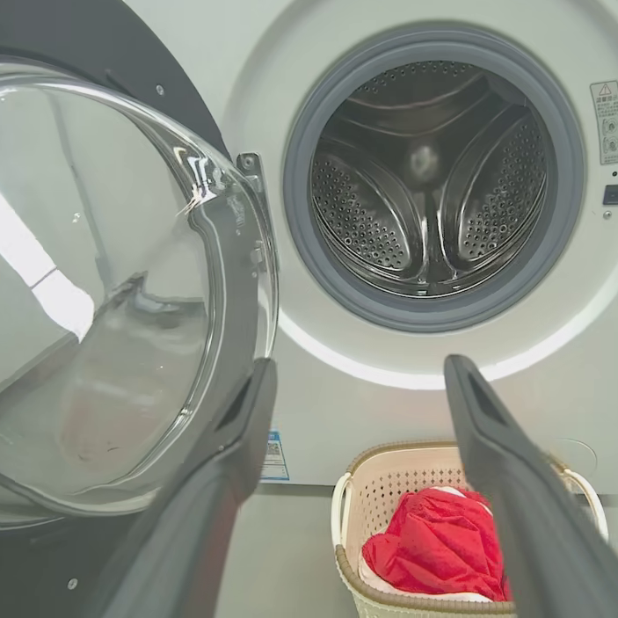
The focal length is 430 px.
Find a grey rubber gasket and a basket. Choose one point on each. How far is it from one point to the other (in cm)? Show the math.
Grey rubber gasket: pixel (417, 43), depth ≈ 40.7 cm
Basket: pixel (405, 467), depth ≈ 60.4 cm
Offset in the image plane ≈ 47.7 cm
Depth offset = 60.4 - 40.7 = 19.7 cm
Straight-line distance = sqrt(offset in the image plane^2 + depth offset^2) = sqrt(47.7^2 + 19.7^2) = 51.6 cm
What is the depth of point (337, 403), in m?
0.59
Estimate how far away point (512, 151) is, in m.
0.71
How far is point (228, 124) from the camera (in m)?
0.45
